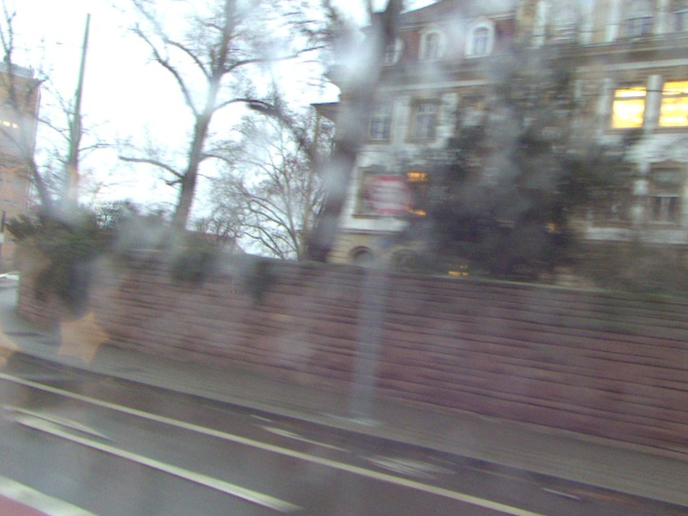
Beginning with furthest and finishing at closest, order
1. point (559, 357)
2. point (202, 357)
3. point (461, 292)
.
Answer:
point (202, 357)
point (461, 292)
point (559, 357)

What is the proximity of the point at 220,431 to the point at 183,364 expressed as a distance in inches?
65.0

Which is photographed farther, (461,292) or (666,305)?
(461,292)

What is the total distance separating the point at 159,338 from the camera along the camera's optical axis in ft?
52.7

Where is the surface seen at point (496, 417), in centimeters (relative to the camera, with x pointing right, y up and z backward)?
(262, -264, -1108)

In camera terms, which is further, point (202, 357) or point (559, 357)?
point (202, 357)

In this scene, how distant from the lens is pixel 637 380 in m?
9.90

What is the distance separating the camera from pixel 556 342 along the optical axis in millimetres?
10651

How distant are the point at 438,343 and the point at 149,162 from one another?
22773 millimetres

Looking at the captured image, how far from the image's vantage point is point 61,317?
19596mm

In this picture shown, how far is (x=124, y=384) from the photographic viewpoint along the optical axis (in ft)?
38.9

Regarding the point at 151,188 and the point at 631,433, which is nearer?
the point at 631,433

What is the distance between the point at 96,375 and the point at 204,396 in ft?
9.03

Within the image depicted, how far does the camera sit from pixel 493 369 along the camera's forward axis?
11.2 meters

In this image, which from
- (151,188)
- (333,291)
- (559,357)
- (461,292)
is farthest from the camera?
(151,188)

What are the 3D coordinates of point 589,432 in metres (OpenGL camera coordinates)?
(3.95, -2.69, -10.21)

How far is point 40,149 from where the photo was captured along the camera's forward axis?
106ft

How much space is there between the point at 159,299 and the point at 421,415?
757 cm

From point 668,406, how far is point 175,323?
35.4 feet

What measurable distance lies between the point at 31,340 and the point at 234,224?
114 ft

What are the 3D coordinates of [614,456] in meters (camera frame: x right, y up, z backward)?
(3.90, -2.75, -9.14)

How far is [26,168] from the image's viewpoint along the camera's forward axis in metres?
30.0

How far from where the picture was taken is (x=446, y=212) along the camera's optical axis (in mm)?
13410
